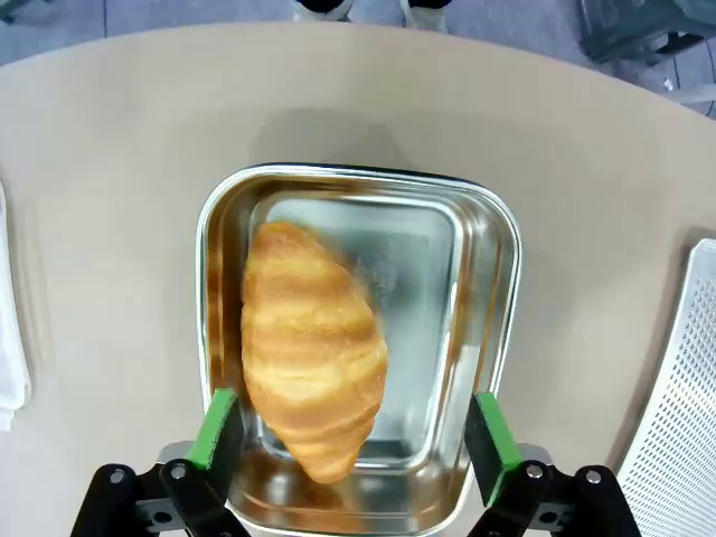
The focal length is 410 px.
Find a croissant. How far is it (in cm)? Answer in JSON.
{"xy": [311, 348], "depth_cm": 16.7}
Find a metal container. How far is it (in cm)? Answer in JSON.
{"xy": [492, 257], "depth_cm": 16.8}
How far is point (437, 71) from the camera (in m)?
0.178
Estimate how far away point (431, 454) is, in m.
0.224
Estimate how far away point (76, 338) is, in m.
0.218
